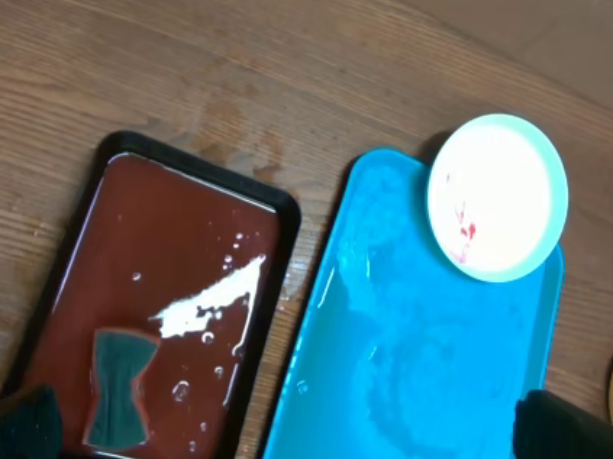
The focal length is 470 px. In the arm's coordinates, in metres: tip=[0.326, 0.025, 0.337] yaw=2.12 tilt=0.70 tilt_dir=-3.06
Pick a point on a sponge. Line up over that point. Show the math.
Sponge: at (123, 345)
Going straight down, the gripper lands at: (148, 337)
Offset right in the picture ≈ -0.019 m
Offset up in the picture ≈ -0.007 m
Picture right, in the arm's axes = (cos(yaw), sin(yaw)) = (cos(2.12), sin(2.12)) = (-0.522, 0.853)
Picture up, in the arm's axes = (-sin(yaw), cos(yaw)) = (-0.853, -0.522)
Move = offset right * picture right + offset up * picture up = -0.019 * (-0.522, 0.853) + (-0.007) * (-0.853, -0.522) = (0.016, -0.013) m
New position = tip + move = (0.326, 0.025) + (0.016, -0.013) = (0.342, 0.012) m
Length of the move = sqrt(0.016^2 + (-0.013)^2) = 0.021 m
Lined up to begin with (within 0.02 m)? 0.021 >= 0.02, so no
